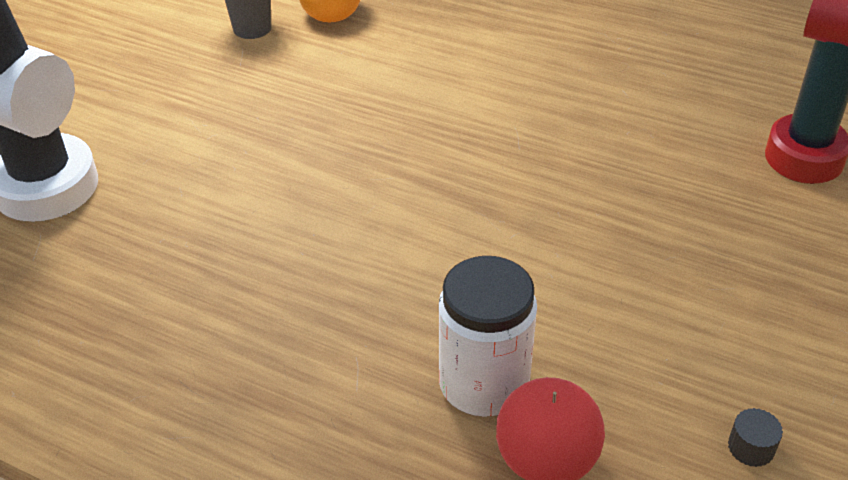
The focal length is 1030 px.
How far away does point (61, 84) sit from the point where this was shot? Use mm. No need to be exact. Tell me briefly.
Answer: The camera is 940 millimetres from point (61, 84).
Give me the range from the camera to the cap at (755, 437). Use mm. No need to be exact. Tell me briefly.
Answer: The camera is 778 millimetres from the cap at (755, 437).
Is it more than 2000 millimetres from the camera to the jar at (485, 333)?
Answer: Nope
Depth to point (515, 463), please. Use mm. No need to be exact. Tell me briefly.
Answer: About 750 millimetres.
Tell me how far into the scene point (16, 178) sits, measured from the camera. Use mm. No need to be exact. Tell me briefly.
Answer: About 984 millimetres from the camera.
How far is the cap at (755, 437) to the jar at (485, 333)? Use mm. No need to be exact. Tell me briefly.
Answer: It comes to 221 millimetres.
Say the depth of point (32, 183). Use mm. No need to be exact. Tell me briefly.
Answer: Somewhere near 983 millimetres.
